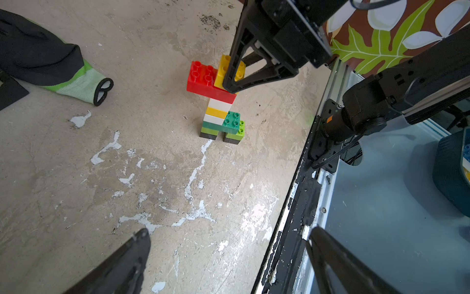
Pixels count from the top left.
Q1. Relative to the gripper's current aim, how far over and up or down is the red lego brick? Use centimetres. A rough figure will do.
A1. left by 4 cm, up by 7 cm

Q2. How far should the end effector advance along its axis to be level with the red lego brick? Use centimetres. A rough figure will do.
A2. about 16 cm

